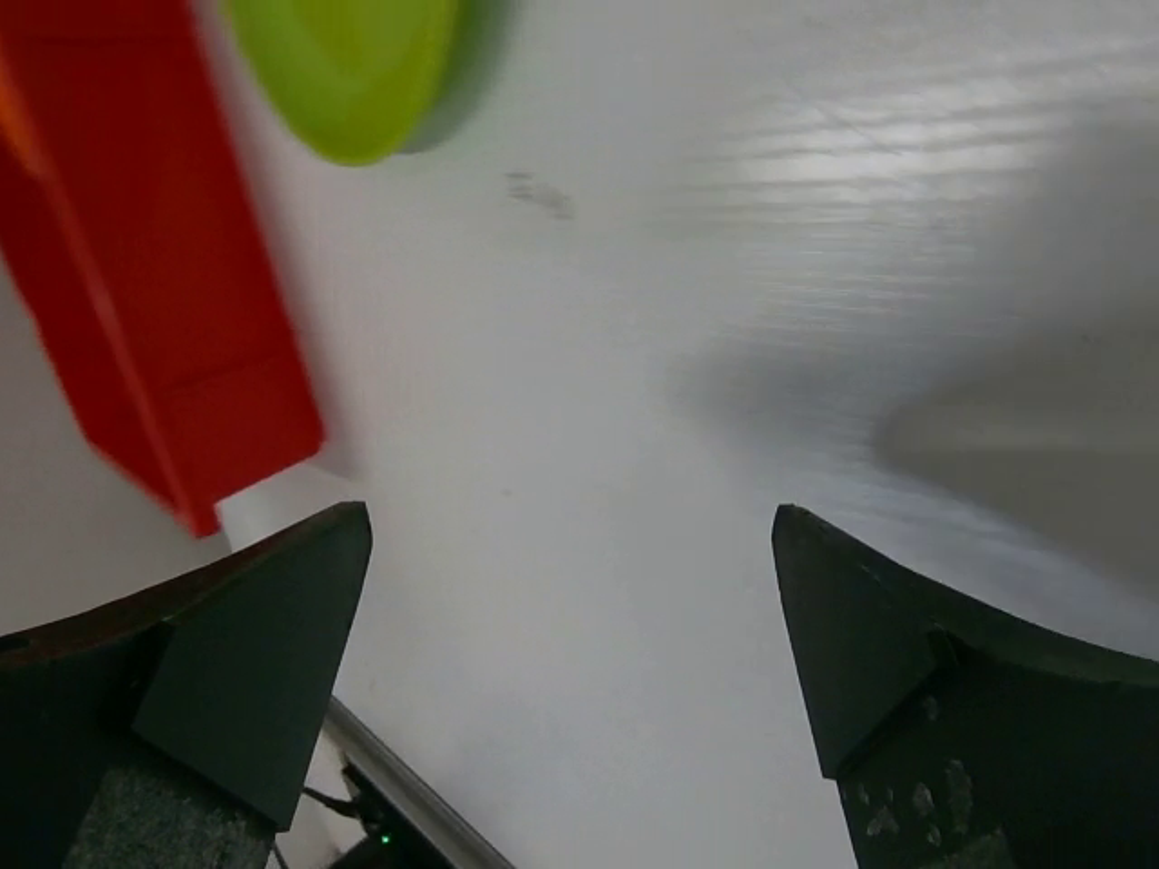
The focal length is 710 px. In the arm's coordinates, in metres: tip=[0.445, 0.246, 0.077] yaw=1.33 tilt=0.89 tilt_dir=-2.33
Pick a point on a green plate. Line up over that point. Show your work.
Green plate: pixel (348, 67)
Spot straight below the gripper: (723, 440)
Error right in the picture ≈ -0.147 m
Error up in the picture ≈ 0.084 m
Picture right, in the arm's axes = (cos(yaw), sin(yaw)) = (cos(1.33), sin(1.33)) = (0.238, 0.971)
Picture up, in the arm's axes = (-sin(yaw), cos(yaw)) = (-0.971, 0.238)
Move = error right × picture right + error up × picture up = -0.147 × (0.238, 0.971) + 0.084 × (-0.971, 0.238) = (-0.117, -0.123) m
Goal = tip + move = (0.445, 0.246) + (-0.117, -0.123) = (0.328, 0.123) m
Distance to move = √((-0.117)² + (-0.123)²) = 0.170 m
Lined up to begin with (within 0.02 m)? 0.170 ≥ 0.02, so no
